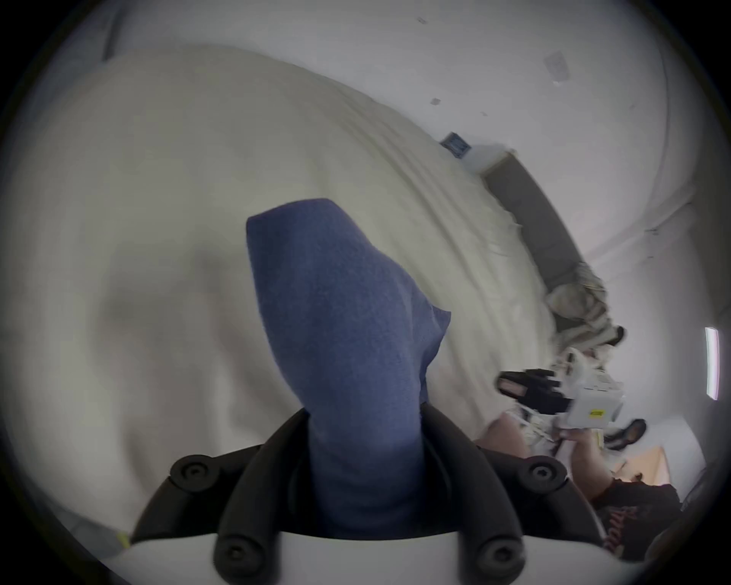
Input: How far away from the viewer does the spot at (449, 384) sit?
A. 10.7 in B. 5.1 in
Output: A
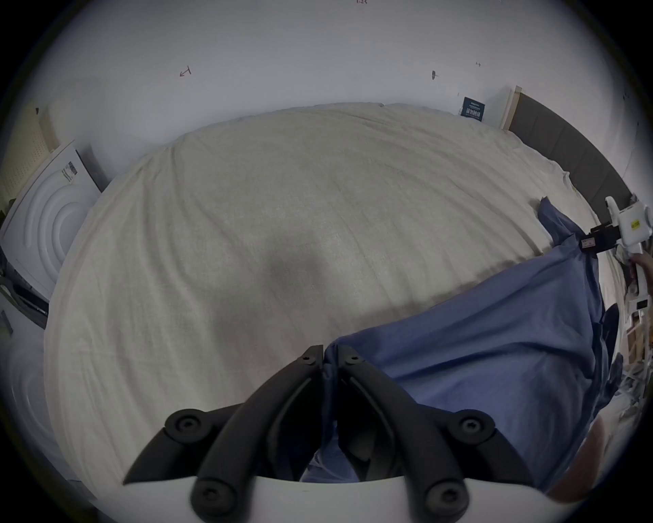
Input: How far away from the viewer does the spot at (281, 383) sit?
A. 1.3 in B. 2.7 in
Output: B
